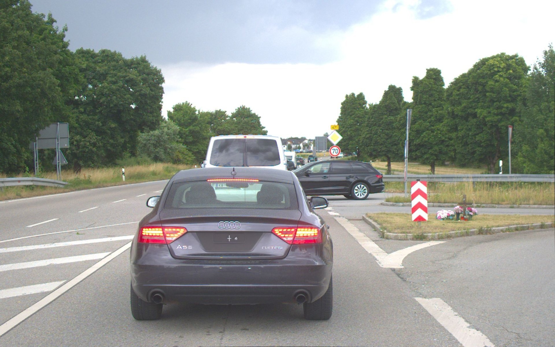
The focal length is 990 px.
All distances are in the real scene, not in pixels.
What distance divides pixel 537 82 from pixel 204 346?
65046 mm

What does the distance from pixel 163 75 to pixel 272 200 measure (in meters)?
71.5

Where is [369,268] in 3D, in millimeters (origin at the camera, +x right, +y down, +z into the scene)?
(1275, 1325, 13455)

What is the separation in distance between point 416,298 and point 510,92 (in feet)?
201

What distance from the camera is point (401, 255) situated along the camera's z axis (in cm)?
1514

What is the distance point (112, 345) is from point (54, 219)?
16229mm

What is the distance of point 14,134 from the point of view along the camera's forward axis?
2070 inches

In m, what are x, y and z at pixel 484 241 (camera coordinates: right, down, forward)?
(3.75, 1.28, 17.73)

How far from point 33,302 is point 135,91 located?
67709mm

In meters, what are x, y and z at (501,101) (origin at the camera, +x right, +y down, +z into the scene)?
(16.18, -4.83, 70.84)

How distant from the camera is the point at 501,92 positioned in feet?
230

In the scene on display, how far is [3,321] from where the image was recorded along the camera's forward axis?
29.8 feet

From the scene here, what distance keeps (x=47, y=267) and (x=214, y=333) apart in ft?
18.2

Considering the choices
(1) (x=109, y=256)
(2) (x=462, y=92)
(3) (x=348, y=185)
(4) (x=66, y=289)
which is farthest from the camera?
(2) (x=462, y=92)

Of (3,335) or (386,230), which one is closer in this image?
(3,335)

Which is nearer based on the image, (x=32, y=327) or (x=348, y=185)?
(x=32, y=327)

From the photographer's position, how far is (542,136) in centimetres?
6312

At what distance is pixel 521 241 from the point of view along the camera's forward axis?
1781 cm

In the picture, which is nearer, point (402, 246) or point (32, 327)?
point (32, 327)

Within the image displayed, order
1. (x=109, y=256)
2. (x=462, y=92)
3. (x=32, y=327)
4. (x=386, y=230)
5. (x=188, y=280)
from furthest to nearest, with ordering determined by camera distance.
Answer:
(x=462, y=92) > (x=386, y=230) > (x=109, y=256) > (x=32, y=327) > (x=188, y=280)

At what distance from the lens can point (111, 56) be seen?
78794 millimetres

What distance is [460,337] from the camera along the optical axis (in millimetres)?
8415

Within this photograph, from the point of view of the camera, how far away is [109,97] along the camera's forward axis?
7618 centimetres
